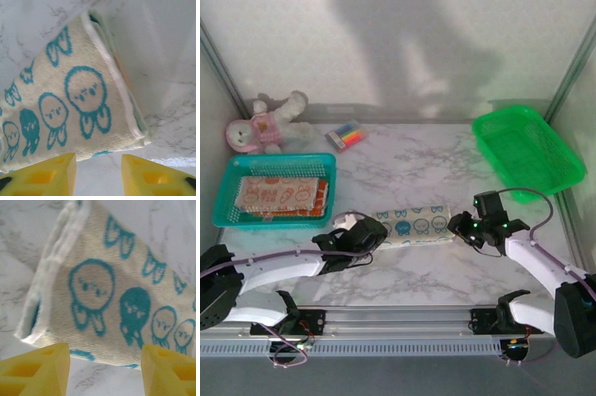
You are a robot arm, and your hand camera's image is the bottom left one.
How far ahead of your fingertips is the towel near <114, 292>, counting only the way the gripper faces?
8.2 centimeters
